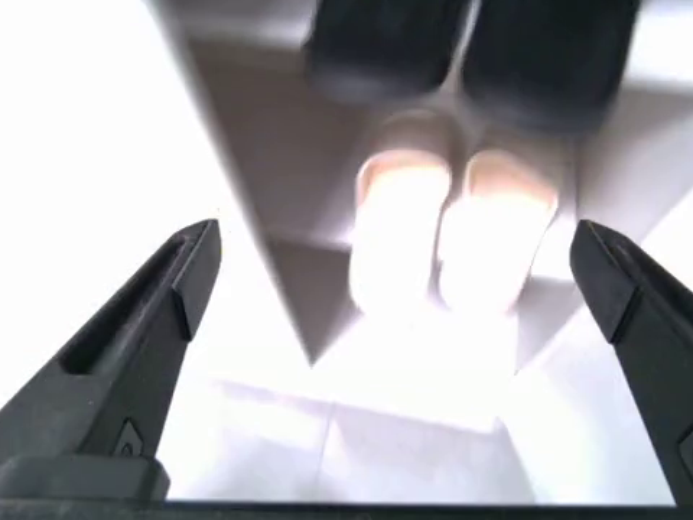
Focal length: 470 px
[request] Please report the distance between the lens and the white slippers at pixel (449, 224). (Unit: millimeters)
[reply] 486
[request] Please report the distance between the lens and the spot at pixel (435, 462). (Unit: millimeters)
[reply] 745
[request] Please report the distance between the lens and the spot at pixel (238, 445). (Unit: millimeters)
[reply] 790
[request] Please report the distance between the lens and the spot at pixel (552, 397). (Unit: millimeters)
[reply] 455
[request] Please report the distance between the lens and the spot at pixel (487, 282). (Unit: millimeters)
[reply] 445
